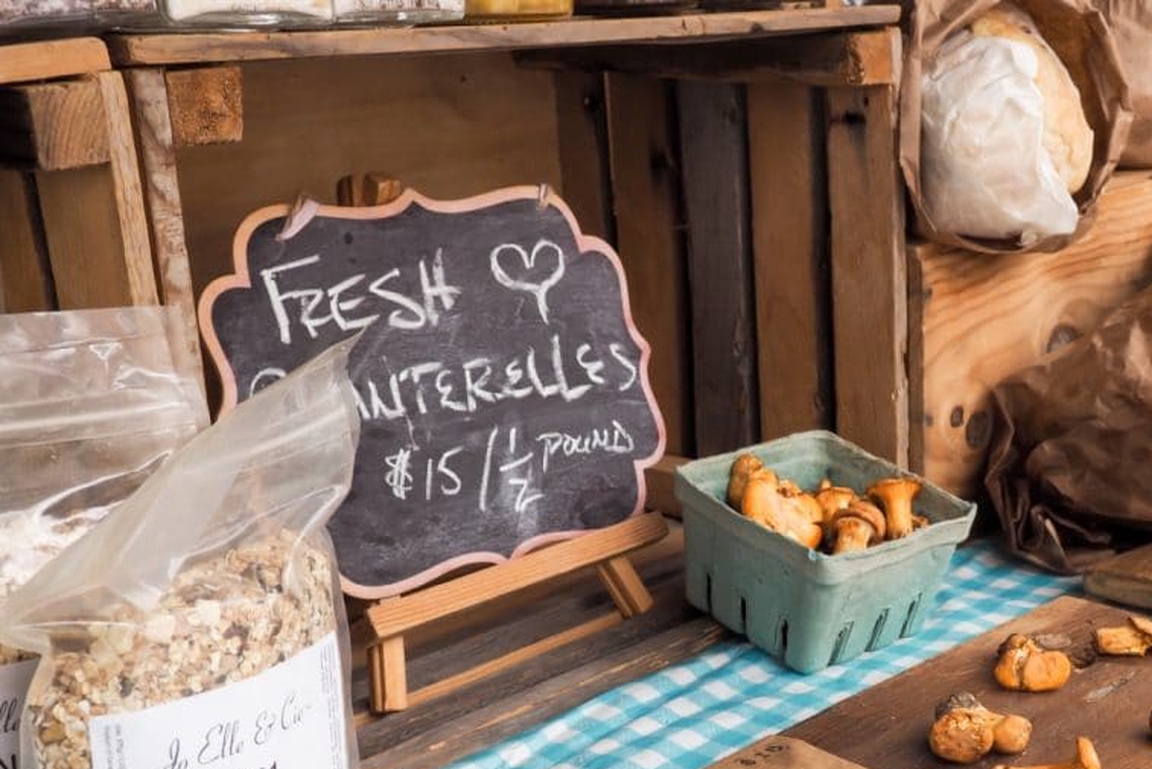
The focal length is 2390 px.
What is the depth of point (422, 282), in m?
1.14
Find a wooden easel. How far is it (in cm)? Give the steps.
Position in the image: (490, 580)
Endpoints: (400, 183), (513, 664)
Apparent span = √((513 - 400)² + (664 - 183)²) = 494 px
True span ≈ 24.2 cm
Distance from the camera = focal length × true span / apparent span = 2390 × 24.2 / 494 = 117.1 cm
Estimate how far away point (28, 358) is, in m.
0.92
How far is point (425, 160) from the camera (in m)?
1.35
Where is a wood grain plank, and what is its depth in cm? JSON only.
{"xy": [1113, 719], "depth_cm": 109.7}
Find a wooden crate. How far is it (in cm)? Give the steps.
Position in the image: (621, 149)
Endpoints: (122, 69), (901, 250)
Apparent span = √((901 - 122)² + (250 - 69)²) = 800 px
True span ≈ 44.7 cm
Distance from the camera = focal length × true span / apparent span = 2390 × 44.7 / 800 = 133.5 cm
